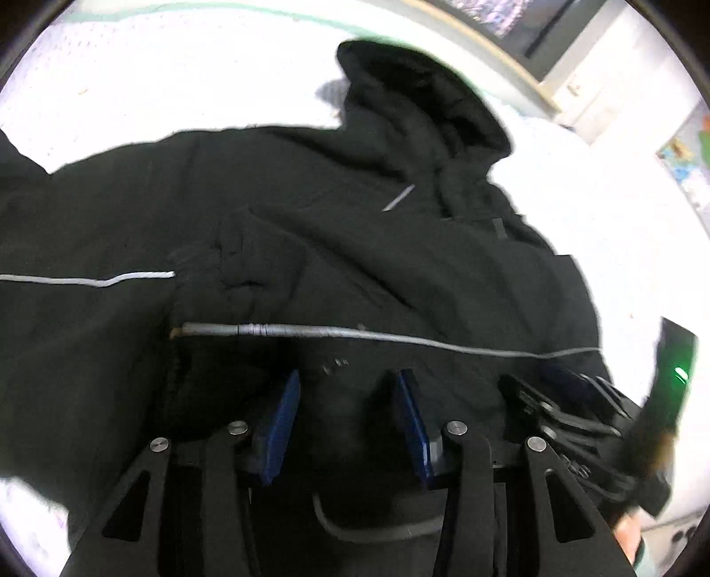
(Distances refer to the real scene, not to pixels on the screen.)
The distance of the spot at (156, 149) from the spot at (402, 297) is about 182 mm.
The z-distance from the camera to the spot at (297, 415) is 105 mm.
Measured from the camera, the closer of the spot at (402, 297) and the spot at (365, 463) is the spot at (365, 463).
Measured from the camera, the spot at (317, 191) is 168 mm away.
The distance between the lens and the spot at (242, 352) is 105 mm.
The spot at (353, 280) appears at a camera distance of 135 mm.
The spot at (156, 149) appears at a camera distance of 126 mm.
